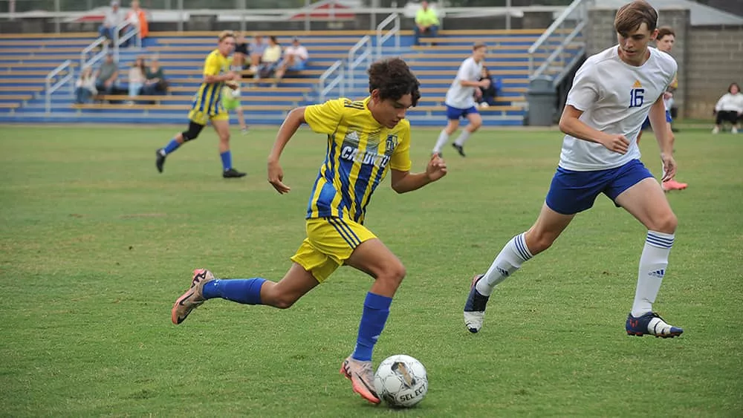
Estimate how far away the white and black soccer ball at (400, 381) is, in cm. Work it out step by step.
Edge pixels: (374, 381), (428, 381)
Actual size ≈ 26.4 cm
Apparent size = 428 - 374 = 54 px
Focal length ≈ 1040 px
Distance = focal length × actual size / apparent size = 1040 × 26.4 / 54 = 508.4 cm
